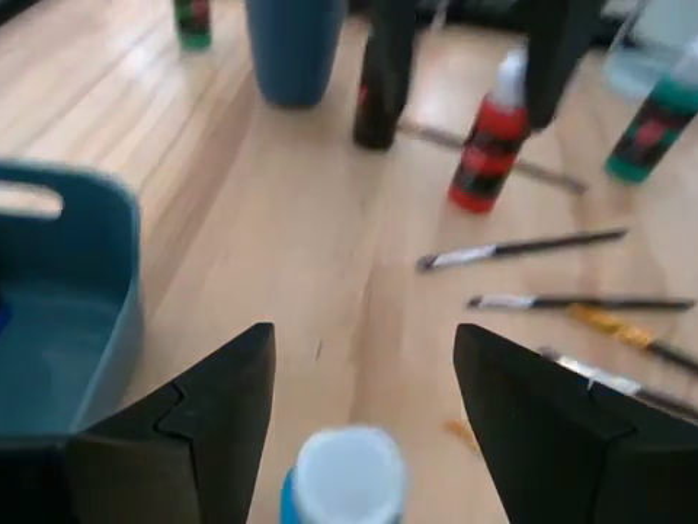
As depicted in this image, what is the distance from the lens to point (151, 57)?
1.389 feet

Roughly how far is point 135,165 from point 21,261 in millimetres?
116

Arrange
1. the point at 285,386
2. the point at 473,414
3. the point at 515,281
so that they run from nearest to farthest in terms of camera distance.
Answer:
1. the point at 473,414
2. the point at 285,386
3. the point at 515,281

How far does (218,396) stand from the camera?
6.9 cm

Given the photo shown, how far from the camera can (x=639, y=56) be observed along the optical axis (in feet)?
1.539

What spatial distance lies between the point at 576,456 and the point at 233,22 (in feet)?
1.725

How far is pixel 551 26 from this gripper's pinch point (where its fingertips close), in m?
0.110

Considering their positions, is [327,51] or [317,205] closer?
[317,205]

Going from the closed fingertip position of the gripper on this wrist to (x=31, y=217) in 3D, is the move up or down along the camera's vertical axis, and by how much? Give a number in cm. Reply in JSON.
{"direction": "up", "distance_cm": 4.1}

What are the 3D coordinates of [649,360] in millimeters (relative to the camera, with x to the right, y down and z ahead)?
(166, 54, 267)

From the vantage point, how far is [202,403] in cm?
6.7

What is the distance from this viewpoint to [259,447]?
0.092m

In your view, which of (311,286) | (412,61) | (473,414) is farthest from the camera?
(311,286)

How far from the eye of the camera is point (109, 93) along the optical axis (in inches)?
14.87

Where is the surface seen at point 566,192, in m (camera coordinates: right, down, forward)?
(0.161, -0.051, 0.359)

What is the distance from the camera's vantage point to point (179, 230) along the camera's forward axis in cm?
28.8

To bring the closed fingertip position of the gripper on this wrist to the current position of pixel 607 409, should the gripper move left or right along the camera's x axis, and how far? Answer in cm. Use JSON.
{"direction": "right", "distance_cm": 3.1}

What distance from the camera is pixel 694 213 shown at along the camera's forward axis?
0.361 m

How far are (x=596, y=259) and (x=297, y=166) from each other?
213mm

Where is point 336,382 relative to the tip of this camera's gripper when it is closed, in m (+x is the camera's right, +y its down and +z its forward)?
(-0.011, 0.040, 0.125)

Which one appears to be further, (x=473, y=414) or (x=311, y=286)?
(x=311, y=286)

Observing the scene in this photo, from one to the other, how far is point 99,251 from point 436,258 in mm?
190

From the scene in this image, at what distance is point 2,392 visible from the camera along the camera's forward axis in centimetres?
20.6

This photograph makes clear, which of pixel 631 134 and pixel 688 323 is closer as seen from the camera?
pixel 688 323

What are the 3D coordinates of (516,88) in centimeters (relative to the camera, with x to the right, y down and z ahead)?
(9.3, -9.7, 26.7)

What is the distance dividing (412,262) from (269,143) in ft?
0.488

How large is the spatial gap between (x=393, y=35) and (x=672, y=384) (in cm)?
24.1
